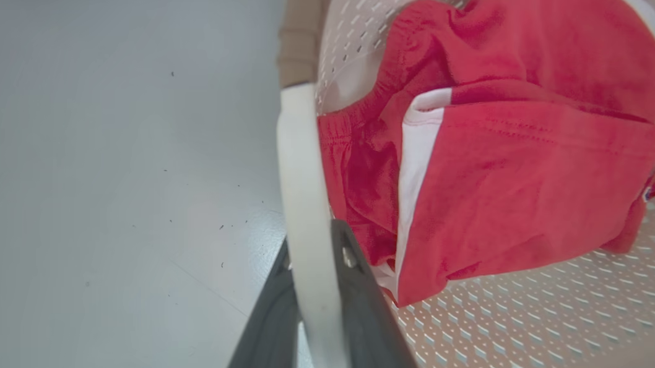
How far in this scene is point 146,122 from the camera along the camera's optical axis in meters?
0.236

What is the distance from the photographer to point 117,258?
25.0 cm

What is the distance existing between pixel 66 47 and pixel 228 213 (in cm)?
17.5

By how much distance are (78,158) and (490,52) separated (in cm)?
29.5

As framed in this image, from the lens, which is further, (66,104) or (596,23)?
(66,104)

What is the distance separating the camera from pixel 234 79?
9.25 inches

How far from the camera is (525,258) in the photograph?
0.180 meters

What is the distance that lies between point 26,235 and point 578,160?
0.390 m

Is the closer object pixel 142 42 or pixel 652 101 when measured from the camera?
pixel 652 101

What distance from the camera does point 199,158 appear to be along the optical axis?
9.63 inches

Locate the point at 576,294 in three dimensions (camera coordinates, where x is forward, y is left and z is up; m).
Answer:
(0.195, -0.162, -0.072)

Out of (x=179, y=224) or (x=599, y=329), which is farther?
(x=179, y=224)

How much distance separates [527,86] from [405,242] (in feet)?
0.334

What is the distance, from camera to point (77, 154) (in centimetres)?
23.6

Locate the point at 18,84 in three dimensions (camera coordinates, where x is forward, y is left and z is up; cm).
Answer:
(22.4, 24.0, 7.8)

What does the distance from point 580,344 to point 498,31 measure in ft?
0.577

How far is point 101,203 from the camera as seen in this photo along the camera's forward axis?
24.3 cm

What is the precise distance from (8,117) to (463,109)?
0.327m

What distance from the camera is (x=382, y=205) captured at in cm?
19.1

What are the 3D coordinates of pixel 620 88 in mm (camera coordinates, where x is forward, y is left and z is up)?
(166, -163, 54)

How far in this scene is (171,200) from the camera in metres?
0.248
